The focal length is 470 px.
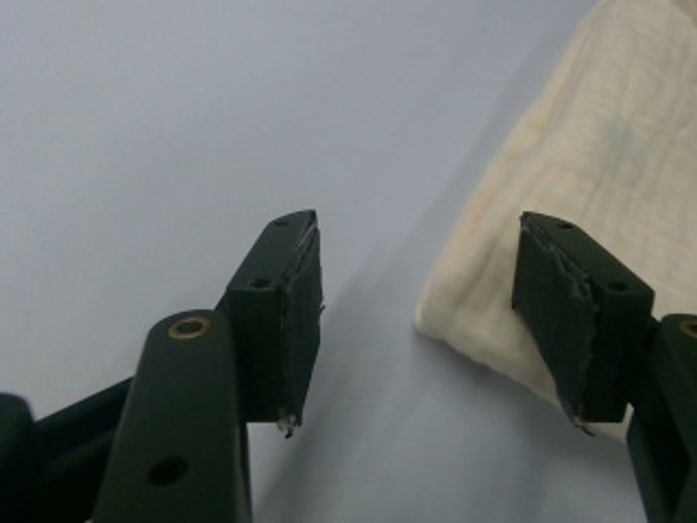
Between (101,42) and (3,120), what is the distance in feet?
0.143

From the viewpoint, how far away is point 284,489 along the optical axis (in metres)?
0.111

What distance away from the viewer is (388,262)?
0.136 metres

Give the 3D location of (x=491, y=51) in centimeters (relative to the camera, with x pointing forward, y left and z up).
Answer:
(17.6, -5.5, 8.0)

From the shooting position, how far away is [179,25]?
182 mm

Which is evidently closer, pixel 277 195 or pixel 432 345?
pixel 432 345

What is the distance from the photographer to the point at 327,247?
13.9 centimetres

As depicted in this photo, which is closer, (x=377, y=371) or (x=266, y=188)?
(x=377, y=371)

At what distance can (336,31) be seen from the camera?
18.1cm

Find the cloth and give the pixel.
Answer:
(691, 164)

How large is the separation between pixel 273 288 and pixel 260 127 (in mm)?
98

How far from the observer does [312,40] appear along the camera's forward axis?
7.04 inches

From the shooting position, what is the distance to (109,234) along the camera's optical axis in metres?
0.142

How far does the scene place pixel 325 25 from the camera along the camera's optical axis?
0.599 ft

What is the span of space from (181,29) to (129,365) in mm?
127

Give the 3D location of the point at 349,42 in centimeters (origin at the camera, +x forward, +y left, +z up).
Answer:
(17.8, -0.1, 8.2)

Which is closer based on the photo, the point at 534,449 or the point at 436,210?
the point at 534,449

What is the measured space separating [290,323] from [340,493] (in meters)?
0.053
